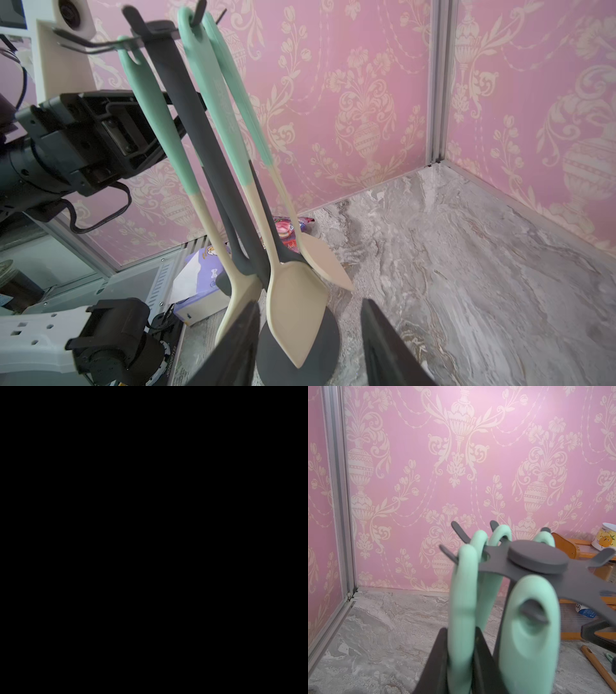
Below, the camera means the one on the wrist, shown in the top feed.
- Which object lies further away from the lens, the surface at [109, 23] or the hanging cream heads at [296, 317]? Reply in plain English.
- The surface at [109, 23] is farther.
- Distance between the surface at [254, 246] and the hanging cream heads at [296, 317] please
I need it in inches. Reply in plain English.
- Close to 3.9 inches.
- Could you check if the surface at [74, 323] is closer to the camera than 5 inches?
- no
